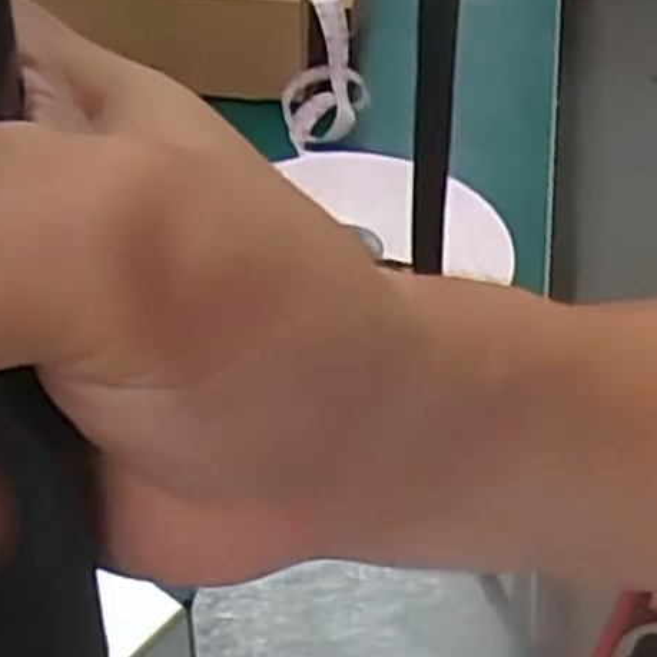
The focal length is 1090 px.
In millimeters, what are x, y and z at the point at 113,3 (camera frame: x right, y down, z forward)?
(-130, -199, 687)

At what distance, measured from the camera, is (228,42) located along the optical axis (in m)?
0.706

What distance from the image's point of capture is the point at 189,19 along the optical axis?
0.693 metres

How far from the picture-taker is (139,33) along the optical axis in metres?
0.710

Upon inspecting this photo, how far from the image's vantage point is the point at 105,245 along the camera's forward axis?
4.23 inches

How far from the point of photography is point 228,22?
2.265 ft

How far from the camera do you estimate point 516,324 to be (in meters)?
0.197

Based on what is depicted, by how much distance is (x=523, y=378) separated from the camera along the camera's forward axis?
0.198 metres

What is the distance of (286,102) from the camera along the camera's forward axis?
0.694 metres

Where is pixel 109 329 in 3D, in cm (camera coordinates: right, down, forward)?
(-2.1, 0.0, 10.9)

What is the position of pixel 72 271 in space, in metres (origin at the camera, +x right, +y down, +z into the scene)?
(-0.024, -0.005, 0.106)

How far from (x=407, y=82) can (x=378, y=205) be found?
185mm

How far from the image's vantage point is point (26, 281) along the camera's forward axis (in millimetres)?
104
